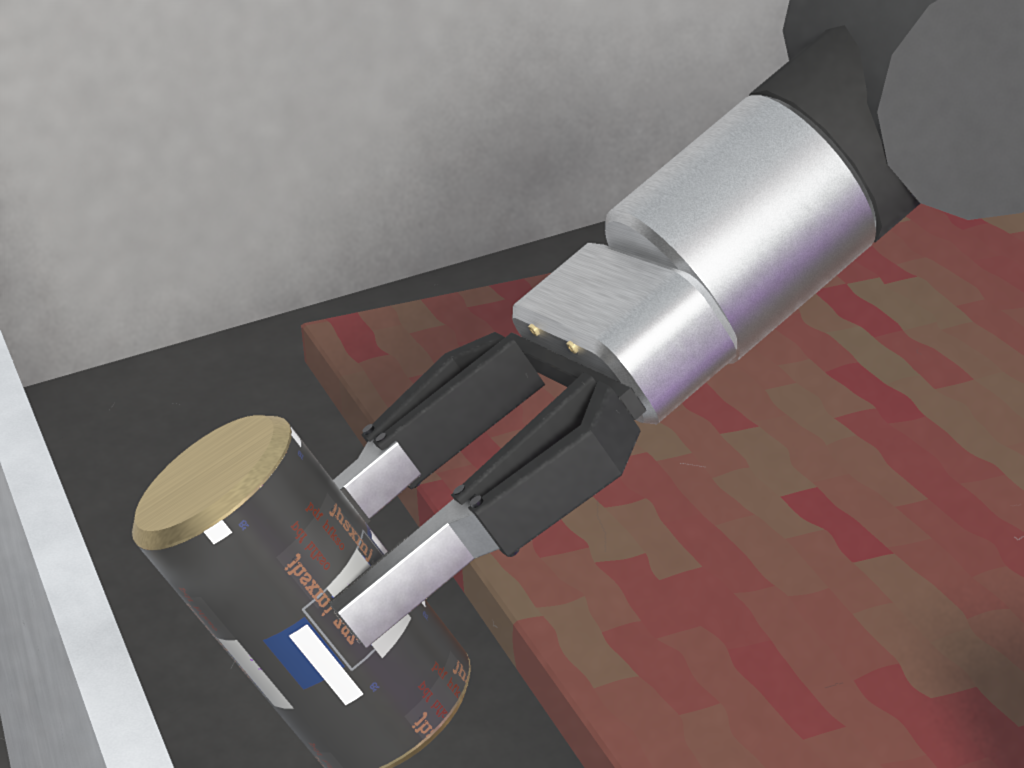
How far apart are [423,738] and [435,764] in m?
1.658

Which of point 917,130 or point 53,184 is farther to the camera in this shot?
point 53,184

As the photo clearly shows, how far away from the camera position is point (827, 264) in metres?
0.778

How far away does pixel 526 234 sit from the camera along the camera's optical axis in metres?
3.682

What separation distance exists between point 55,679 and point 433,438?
18.3 centimetres

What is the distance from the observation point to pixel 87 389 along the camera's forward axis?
10.735 feet

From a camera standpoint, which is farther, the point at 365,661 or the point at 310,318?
the point at 310,318

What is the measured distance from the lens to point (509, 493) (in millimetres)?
712

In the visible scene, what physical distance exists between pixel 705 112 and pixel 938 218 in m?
2.329

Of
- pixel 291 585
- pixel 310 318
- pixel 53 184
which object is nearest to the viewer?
pixel 291 585

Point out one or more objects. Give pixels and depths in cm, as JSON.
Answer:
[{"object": "can", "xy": [277, 585], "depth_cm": 71.7}]

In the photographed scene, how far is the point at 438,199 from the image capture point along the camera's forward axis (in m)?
3.562

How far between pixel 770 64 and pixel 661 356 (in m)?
3.163

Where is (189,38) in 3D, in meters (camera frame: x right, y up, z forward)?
(-0.486, 0.520, 3.223)

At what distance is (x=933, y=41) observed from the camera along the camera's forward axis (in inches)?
29.75

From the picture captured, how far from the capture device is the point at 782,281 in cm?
76.8

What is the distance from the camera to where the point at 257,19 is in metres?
3.270

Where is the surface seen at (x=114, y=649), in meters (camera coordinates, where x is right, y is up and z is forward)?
(-0.140, -0.094, 0.756)
